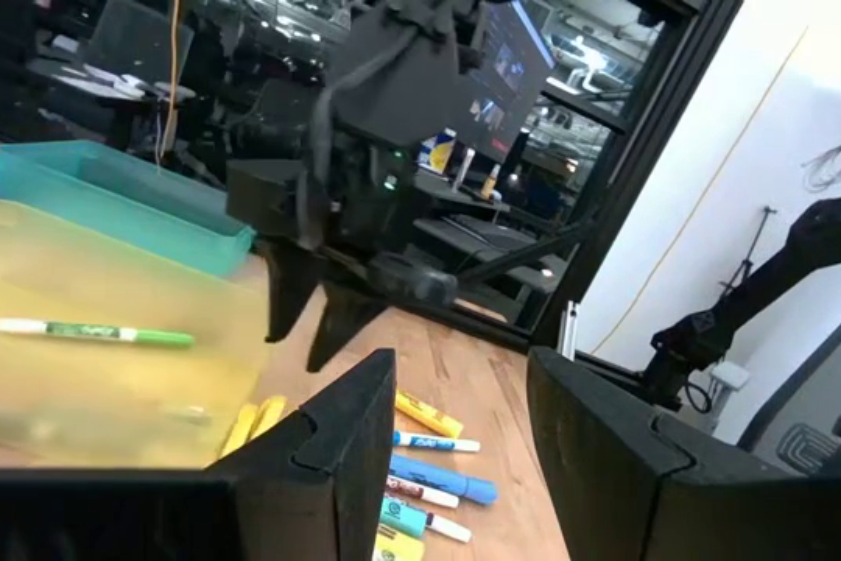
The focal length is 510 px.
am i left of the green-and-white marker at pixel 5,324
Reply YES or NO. NO
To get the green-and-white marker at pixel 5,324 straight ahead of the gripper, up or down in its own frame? down
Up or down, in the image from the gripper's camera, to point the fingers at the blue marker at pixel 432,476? down
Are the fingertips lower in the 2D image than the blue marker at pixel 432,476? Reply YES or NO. NO
